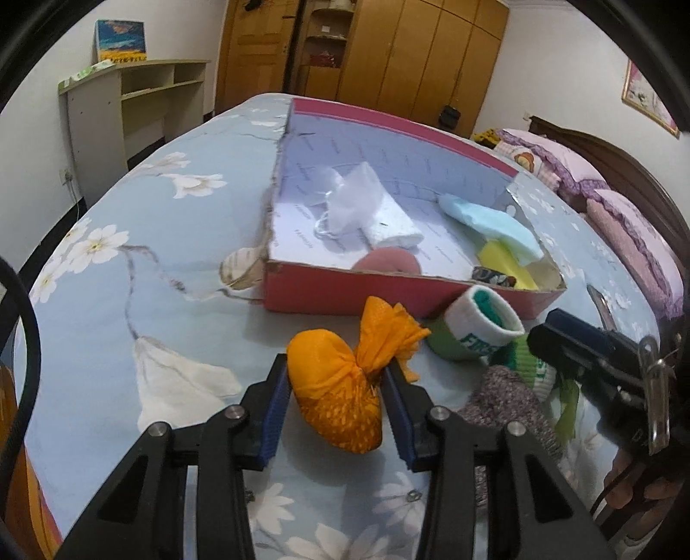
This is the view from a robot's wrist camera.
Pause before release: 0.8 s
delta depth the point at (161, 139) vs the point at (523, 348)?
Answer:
Approx. 135.4 centimeters
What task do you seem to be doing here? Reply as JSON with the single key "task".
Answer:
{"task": "moving small items between the bed and an open box"}
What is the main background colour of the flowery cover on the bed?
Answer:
Light blue
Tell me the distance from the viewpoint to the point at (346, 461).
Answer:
Approx. 11.6 centimeters
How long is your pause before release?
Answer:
0.8 s
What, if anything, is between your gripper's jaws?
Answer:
An orange cloth bundle
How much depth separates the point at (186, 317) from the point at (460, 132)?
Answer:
Approx. 225.3 centimeters
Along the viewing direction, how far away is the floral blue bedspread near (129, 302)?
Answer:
Approx. 13.2 centimeters
